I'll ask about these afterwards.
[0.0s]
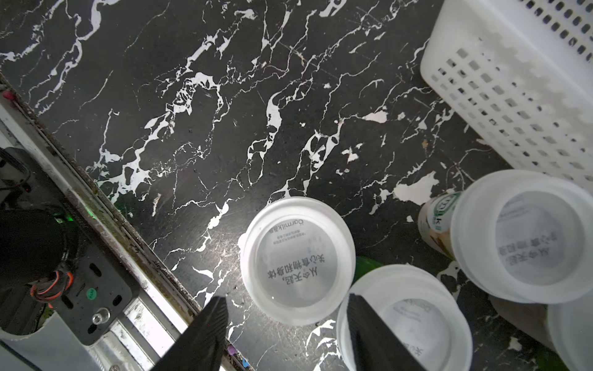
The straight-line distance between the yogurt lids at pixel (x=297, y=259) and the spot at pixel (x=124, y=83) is 24.5 cm.
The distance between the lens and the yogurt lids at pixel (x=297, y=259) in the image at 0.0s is 13.1 cm.
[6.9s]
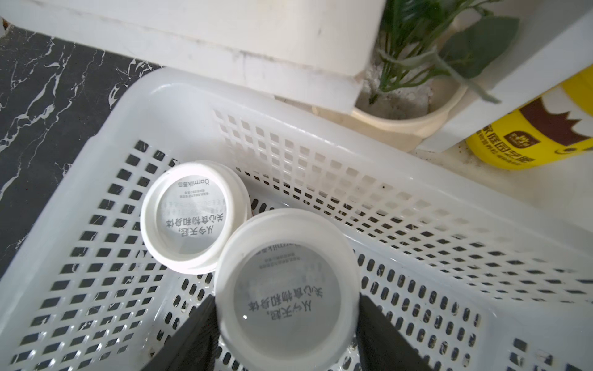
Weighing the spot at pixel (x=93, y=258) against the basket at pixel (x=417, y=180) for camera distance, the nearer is the basket at pixel (x=417, y=180).
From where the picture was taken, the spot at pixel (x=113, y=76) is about 26.9 cm away.
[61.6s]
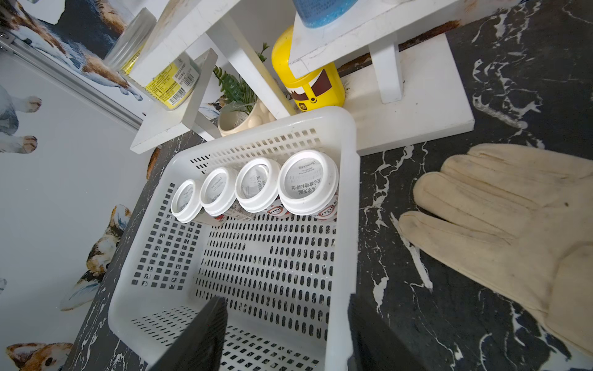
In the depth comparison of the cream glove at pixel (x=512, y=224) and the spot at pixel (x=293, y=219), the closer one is the cream glove at pixel (x=512, y=224).
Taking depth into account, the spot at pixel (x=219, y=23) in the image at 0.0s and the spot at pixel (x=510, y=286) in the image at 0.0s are 30.2 cm apart.
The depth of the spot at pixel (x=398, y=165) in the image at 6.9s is 10.7 cm.
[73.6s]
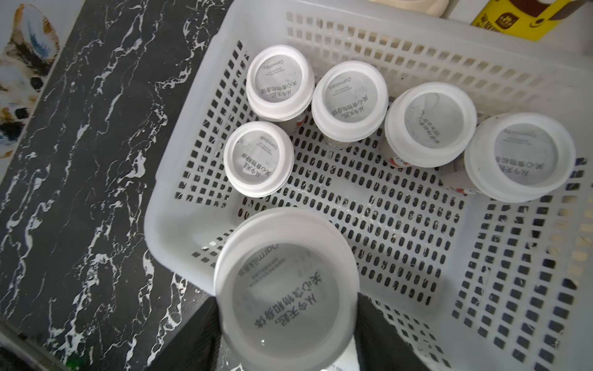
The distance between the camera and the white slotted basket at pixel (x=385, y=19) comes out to 18.2 cm.
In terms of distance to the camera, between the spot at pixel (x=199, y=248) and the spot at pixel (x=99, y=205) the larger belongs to the spot at pixel (x=99, y=205).
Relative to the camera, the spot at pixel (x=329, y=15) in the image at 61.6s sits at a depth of 18.3 cm.
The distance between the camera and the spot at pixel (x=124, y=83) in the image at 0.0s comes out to 21.8 cm.
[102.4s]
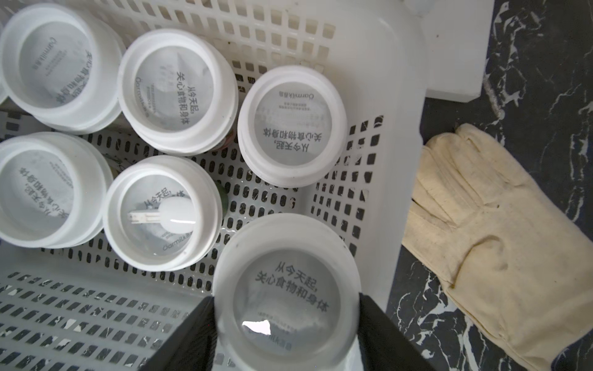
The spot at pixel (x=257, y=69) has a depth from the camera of 16.3 cm.
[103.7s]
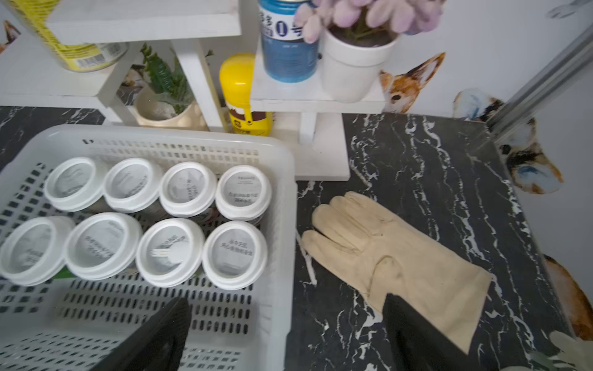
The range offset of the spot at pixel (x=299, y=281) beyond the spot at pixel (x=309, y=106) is 5.9 cm.
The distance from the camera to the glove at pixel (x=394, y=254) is 30.9 cm.
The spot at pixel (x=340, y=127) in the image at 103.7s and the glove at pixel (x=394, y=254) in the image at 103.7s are 22.9 cm apart.
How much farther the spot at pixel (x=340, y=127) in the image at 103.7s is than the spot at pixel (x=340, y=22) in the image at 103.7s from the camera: 23.9 cm.
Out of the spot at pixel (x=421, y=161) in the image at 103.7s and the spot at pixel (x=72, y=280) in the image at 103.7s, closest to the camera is the spot at pixel (x=72, y=280) in the image at 103.7s.
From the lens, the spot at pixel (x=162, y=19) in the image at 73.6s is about 35.0 cm away.
